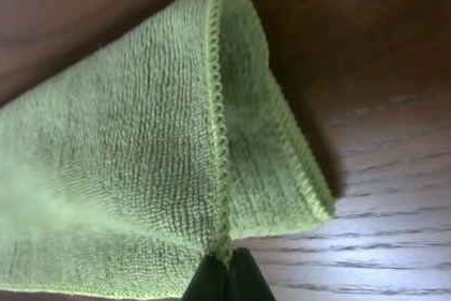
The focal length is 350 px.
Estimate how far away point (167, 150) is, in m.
0.120
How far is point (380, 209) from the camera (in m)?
0.119
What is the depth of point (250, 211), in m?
0.130
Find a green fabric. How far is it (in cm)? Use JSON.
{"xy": [141, 163], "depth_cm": 12.7}
